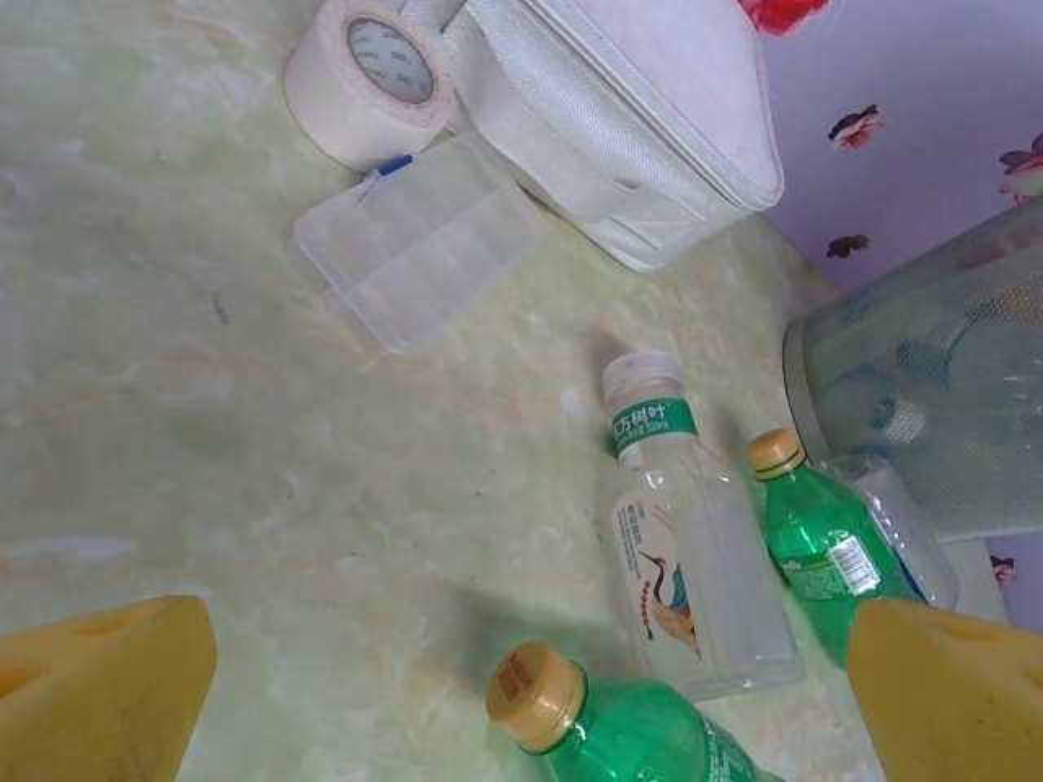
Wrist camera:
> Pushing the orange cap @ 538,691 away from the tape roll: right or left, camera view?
right
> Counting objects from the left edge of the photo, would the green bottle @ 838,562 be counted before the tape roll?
no
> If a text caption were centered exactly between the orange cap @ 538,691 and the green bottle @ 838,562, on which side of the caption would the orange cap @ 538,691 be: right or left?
left
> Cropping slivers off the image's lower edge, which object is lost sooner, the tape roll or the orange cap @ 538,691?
the orange cap
